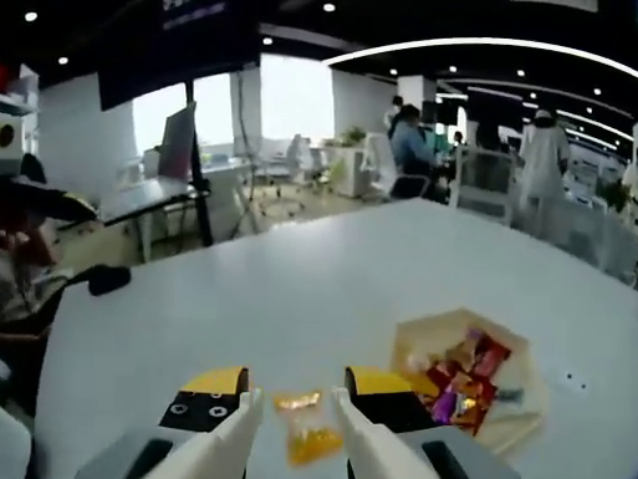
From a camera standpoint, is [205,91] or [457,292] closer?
[457,292]

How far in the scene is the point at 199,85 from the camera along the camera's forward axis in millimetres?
3585

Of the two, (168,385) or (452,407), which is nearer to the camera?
(452,407)

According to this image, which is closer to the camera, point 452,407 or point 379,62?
point 452,407

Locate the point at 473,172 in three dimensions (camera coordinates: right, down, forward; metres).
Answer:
(1.090, -0.472, 1.587)

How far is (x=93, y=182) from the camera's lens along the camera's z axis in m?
2.84

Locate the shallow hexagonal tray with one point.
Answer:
(505, 414)

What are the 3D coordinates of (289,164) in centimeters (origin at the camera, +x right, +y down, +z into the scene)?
(-36.5, -93.8, 320.7)

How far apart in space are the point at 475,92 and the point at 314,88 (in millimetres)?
3706

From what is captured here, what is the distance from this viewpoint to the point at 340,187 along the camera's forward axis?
13.337 feet

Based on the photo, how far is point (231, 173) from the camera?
200.3 cm

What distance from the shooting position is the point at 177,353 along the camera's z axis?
0.27 metres

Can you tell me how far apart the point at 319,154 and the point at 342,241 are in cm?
398.1

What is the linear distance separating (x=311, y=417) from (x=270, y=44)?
533.0cm

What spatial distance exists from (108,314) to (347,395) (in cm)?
42.6

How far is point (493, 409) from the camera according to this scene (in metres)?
0.18

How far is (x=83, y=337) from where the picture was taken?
257 mm

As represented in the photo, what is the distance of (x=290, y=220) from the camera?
299.9cm
